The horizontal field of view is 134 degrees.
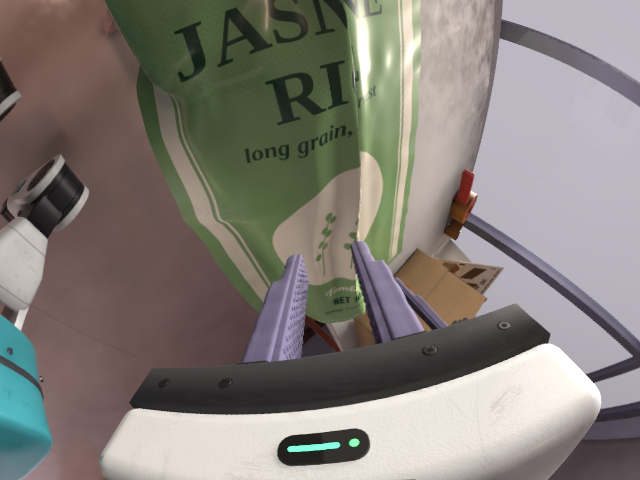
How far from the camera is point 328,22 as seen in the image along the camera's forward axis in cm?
14.6

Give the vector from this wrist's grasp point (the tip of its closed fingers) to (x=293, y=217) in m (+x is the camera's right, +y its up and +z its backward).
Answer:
(-0.033, 0.039, -0.056)

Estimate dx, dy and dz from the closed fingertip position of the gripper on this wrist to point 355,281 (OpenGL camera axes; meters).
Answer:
(0.049, -0.049, -0.221)

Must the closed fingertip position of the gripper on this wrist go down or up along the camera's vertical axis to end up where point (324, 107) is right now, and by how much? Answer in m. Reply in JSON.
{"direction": "up", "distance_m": 0.116}

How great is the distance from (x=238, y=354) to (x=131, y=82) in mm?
1922

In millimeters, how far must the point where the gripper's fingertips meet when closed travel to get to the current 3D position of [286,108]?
119

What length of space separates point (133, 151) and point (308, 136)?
2.778 feet

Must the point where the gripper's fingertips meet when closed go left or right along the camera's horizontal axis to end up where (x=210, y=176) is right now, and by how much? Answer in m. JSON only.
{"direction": "left", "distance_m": 0.102}

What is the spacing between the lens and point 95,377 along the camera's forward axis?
3.306ft

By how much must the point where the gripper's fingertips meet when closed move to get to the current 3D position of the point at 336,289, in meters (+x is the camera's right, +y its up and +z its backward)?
(0.021, -0.066, -0.248)

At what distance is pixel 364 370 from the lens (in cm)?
6.5

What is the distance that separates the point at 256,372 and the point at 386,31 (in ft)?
1.004

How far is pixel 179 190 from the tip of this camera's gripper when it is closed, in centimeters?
16.6

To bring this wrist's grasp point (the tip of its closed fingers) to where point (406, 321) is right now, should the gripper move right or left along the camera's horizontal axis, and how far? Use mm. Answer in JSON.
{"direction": "right", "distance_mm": 26}

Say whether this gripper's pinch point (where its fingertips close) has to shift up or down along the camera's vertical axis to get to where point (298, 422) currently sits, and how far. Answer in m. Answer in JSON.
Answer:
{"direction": "down", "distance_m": 0.024}

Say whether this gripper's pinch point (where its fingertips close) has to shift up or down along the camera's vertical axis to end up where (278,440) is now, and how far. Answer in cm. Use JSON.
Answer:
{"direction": "down", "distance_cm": 2.6}

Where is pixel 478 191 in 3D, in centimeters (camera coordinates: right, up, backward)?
(86.1, 26.3, -130.3)

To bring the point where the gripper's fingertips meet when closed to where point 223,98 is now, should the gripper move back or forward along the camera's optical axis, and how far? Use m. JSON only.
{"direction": "back", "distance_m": 0.047}

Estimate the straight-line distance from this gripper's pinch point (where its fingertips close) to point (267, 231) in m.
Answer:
0.113

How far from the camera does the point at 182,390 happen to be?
67 mm
